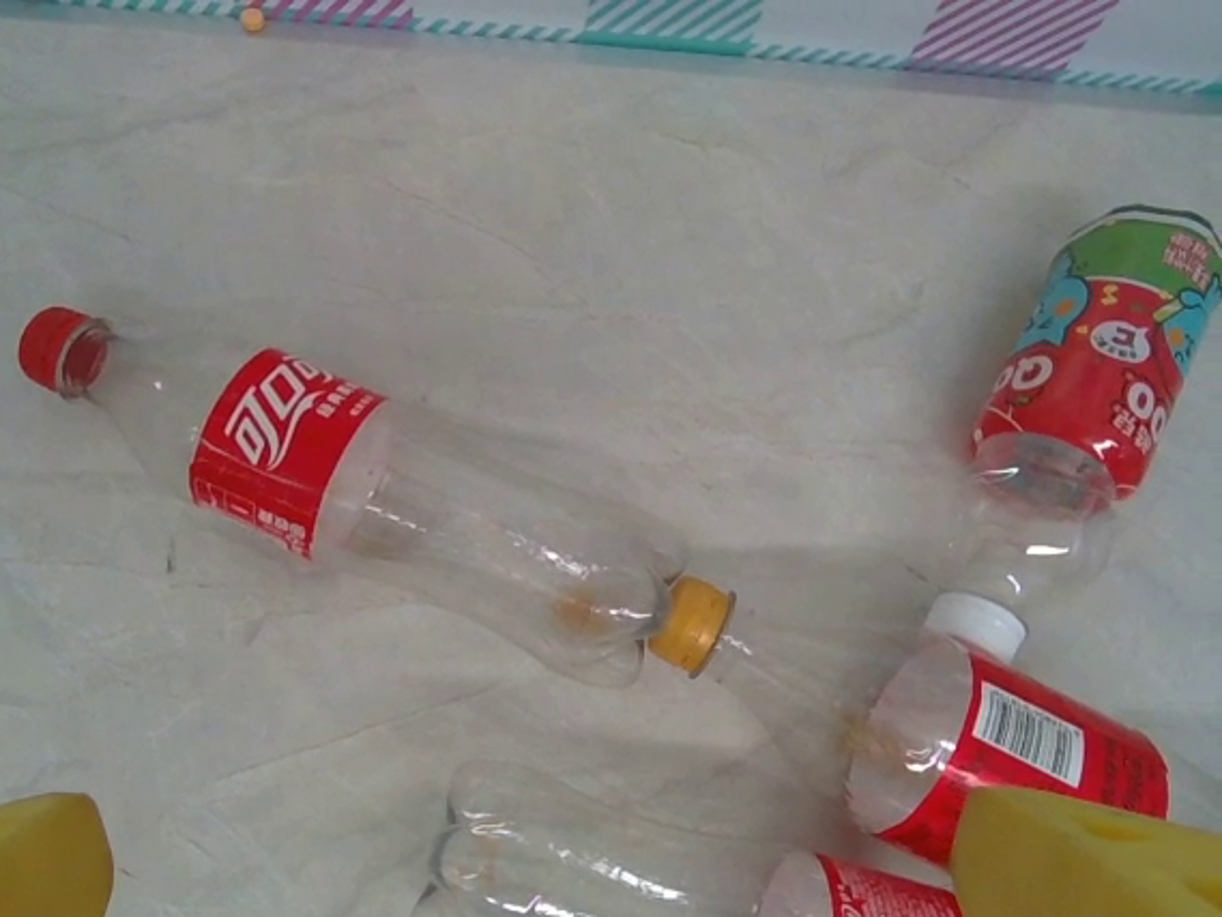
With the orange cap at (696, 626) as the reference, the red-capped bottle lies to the left in the picture.
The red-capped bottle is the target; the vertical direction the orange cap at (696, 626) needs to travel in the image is up.
